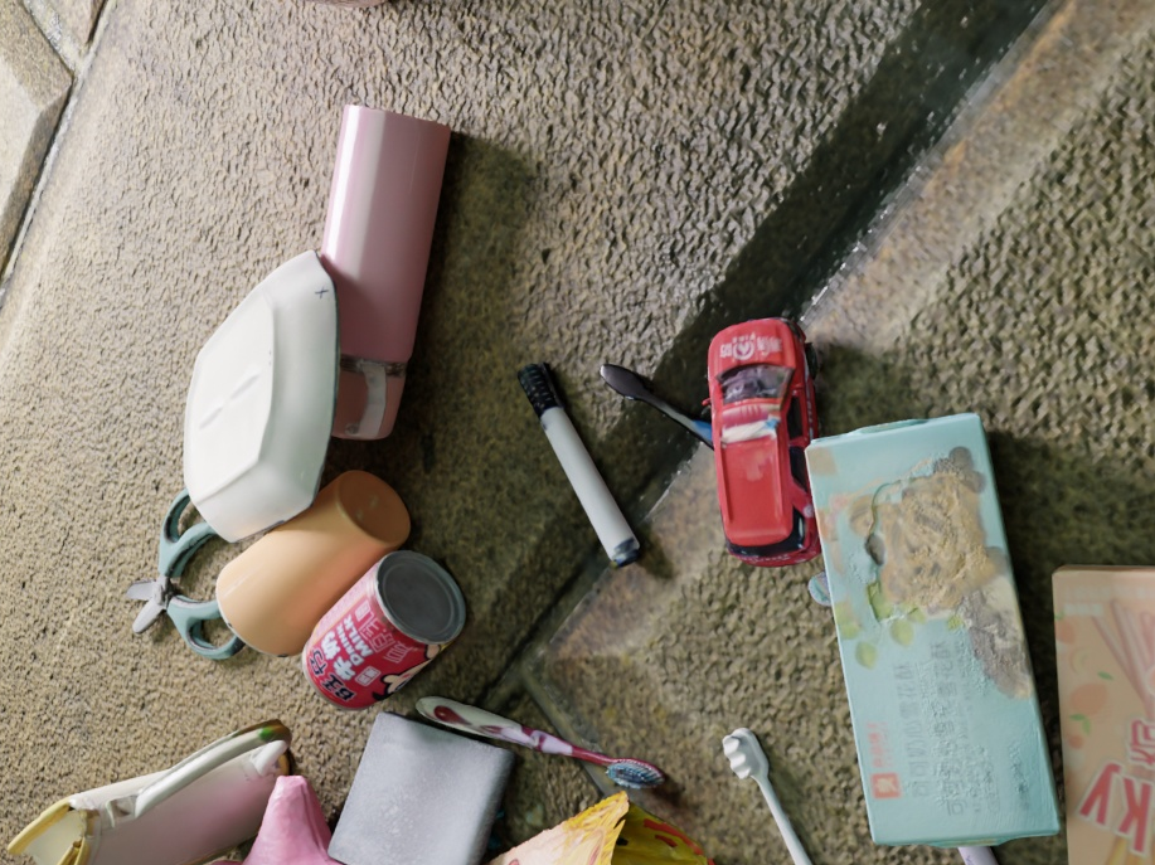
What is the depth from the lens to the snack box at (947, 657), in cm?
49.3
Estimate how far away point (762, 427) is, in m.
0.53
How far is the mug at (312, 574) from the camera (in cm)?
75.1
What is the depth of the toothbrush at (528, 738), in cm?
67.7
